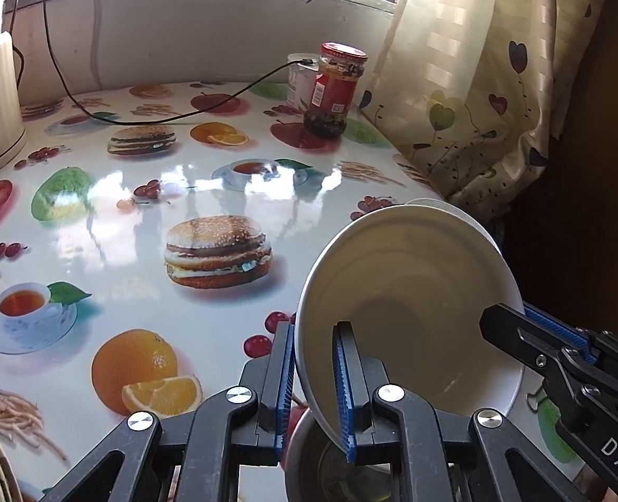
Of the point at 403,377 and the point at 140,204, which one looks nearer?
the point at 403,377

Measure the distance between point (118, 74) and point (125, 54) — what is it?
1.58 inches

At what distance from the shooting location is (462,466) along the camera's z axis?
0.062 metres

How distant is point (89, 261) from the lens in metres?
0.229

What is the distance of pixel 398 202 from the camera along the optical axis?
1.251ft

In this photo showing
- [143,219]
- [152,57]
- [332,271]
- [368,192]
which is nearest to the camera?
[332,271]

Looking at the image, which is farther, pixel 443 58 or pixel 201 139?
pixel 443 58

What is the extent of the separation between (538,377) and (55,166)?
23.23 inches

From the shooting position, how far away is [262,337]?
22.8cm

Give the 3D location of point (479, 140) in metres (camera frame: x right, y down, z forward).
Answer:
(0.342, -0.220, 0.552)

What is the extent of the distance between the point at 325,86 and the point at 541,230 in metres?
0.795

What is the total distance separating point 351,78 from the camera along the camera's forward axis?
0.390 metres

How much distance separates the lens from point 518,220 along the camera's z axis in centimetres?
83.5

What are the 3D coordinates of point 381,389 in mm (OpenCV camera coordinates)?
(20, 37, 80)

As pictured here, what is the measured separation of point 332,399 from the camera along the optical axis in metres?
0.114

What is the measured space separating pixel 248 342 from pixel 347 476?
0.384 ft

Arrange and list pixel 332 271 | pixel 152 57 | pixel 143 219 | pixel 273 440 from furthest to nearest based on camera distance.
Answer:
pixel 152 57, pixel 143 219, pixel 332 271, pixel 273 440

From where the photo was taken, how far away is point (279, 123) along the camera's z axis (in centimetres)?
45.8

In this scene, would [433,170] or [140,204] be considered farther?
[433,170]

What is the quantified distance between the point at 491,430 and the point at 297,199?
0.304m

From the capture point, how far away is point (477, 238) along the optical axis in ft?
0.460

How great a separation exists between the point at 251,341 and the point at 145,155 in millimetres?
264

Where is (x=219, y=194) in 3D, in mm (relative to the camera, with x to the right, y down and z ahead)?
(-92, -59, 321)
